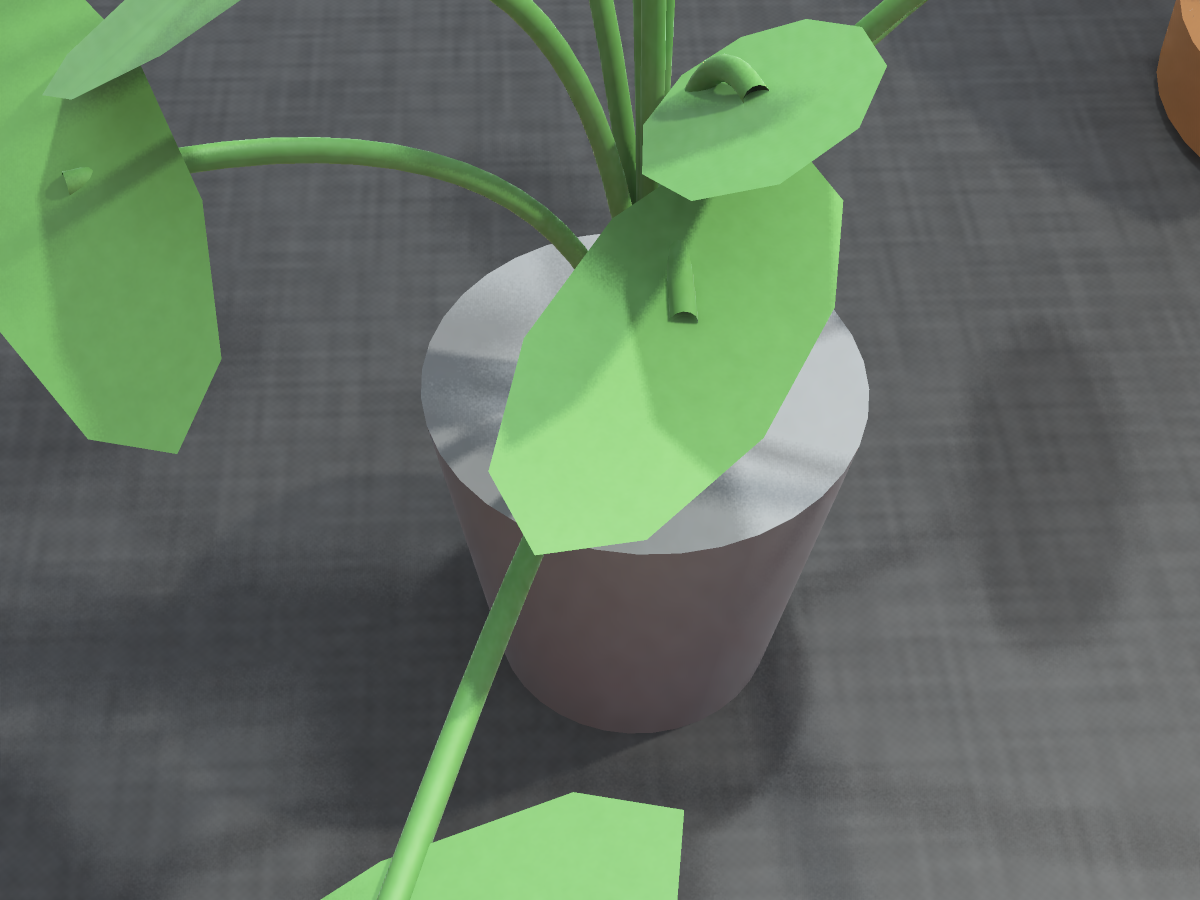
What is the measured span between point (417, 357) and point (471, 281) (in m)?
0.032

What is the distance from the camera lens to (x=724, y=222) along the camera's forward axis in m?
0.262

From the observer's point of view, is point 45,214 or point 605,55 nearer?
point 45,214

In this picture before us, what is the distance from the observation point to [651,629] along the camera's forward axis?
1.121 feet

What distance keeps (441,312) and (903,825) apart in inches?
7.29

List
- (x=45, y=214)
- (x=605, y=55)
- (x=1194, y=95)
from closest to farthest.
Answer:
(x=45, y=214)
(x=605, y=55)
(x=1194, y=95)

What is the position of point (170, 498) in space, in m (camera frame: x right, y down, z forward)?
(-0.103, 0.012, 0.426)

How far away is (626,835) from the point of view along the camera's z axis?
0.714 feet

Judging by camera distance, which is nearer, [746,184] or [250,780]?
[746,184]

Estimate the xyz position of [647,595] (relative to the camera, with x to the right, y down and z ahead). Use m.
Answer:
(0.009, 0.027, 0.330)

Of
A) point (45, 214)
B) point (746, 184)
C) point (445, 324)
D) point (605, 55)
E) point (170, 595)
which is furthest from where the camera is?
point (170, 595)

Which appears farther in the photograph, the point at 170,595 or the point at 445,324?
the point at 170,595

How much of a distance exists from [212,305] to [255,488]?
189mm

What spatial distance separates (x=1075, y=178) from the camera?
1.677 feet

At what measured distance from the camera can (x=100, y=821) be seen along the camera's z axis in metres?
0.367

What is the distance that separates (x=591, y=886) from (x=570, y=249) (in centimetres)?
12.9

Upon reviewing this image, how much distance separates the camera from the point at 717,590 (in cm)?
33.3

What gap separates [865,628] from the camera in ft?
1.322

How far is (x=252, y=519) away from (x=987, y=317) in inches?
7.84

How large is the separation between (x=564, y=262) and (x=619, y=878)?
0.179 metres

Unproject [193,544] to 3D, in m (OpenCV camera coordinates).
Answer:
(-0.095, 0.022, 0.416)

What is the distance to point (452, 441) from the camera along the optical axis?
0.334m

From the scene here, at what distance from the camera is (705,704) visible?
0.379 metres
